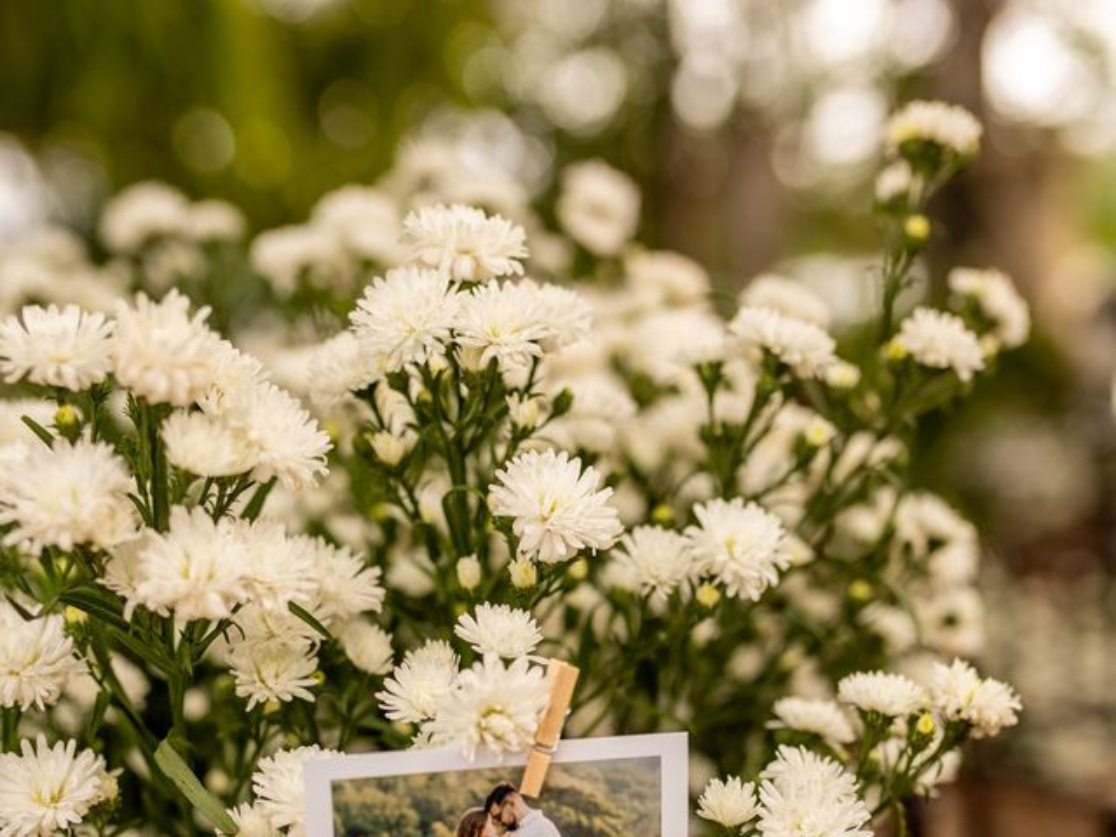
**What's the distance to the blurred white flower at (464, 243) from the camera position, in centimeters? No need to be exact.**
47

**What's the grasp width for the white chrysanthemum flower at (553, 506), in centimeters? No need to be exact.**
3

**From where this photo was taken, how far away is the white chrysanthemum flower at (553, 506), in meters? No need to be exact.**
0.43

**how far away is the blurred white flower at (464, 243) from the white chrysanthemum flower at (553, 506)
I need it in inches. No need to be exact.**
3

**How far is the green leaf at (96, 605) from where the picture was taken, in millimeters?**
423

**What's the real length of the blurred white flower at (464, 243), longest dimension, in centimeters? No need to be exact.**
3

